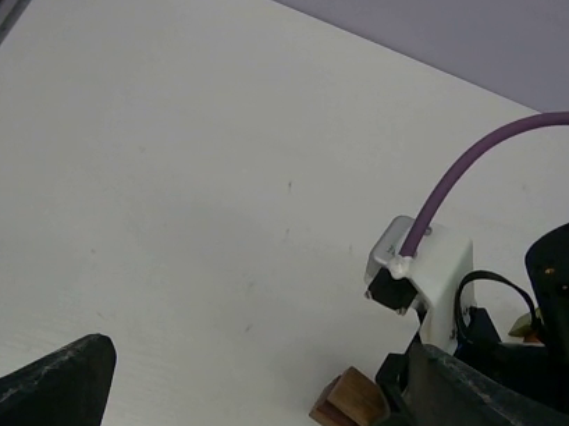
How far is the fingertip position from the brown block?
26.9 cm.
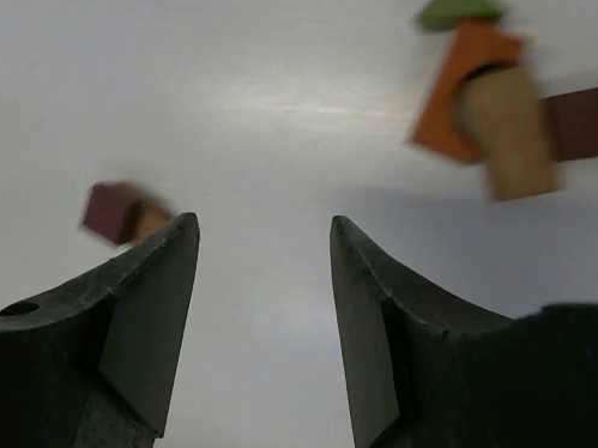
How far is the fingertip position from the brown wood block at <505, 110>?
13.4 cm.
